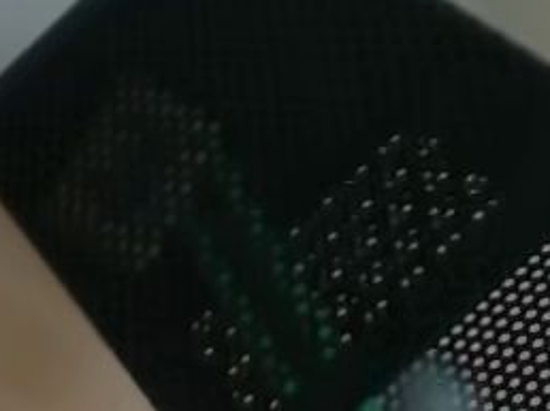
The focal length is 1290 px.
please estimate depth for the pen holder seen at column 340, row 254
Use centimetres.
17.2

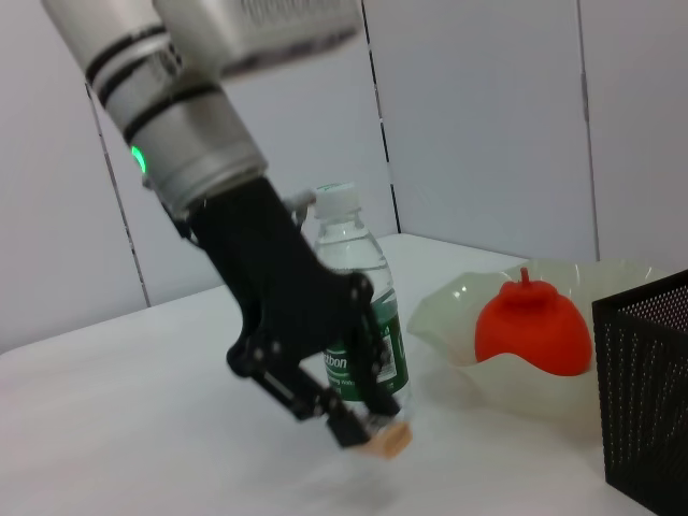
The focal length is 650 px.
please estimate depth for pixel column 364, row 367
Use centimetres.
35.4

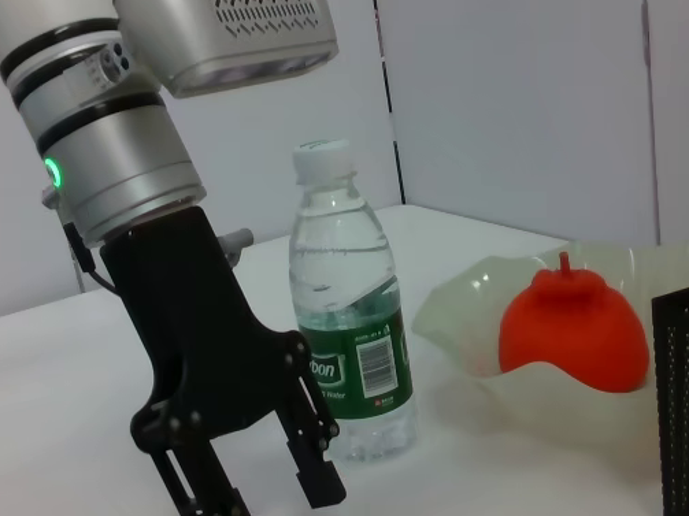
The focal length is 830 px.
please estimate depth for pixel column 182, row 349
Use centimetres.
31.2

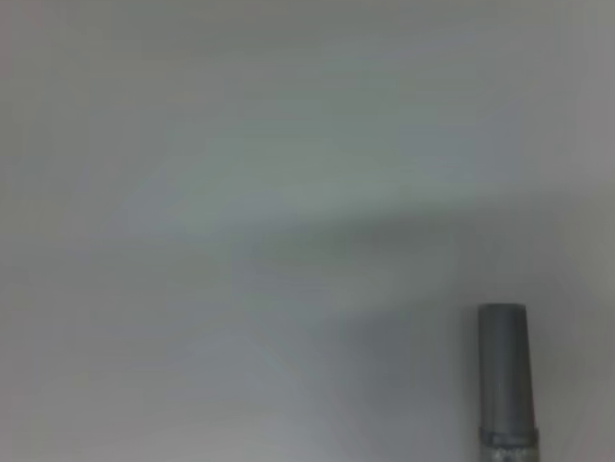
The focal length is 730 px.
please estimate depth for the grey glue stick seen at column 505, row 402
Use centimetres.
16.7

